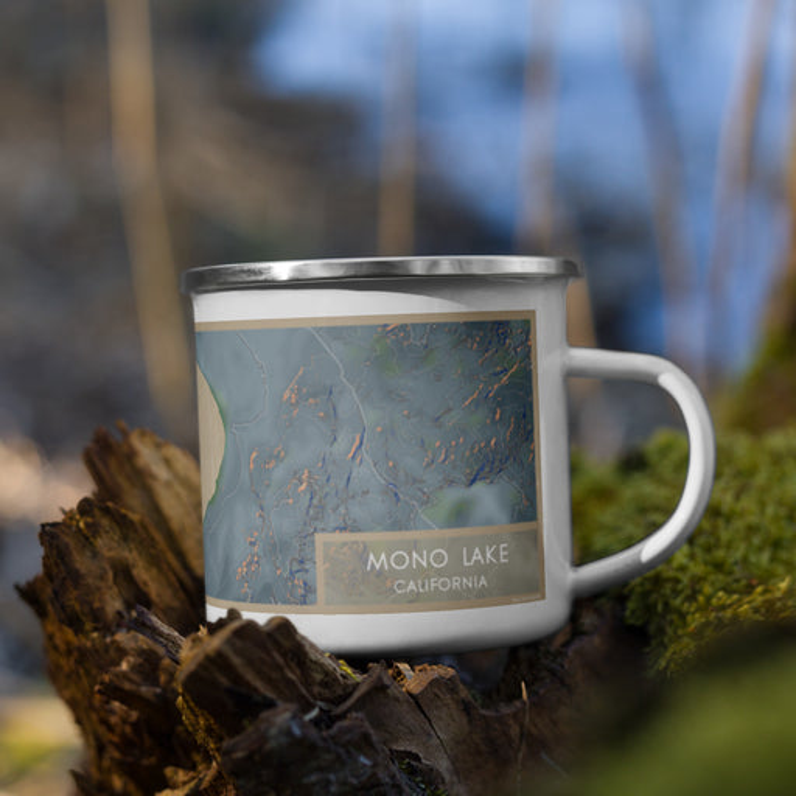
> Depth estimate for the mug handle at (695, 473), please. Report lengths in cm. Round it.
approx. 31 centimetres
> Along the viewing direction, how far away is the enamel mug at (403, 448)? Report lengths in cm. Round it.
approx. 29 centimetres
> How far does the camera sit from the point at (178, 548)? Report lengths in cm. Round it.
approx. 35 centimetres
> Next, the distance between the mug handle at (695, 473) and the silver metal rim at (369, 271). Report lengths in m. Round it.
approx. 0.09 metres
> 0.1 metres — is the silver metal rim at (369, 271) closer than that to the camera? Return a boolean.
false
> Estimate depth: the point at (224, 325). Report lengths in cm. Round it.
approx. 30 centimetres
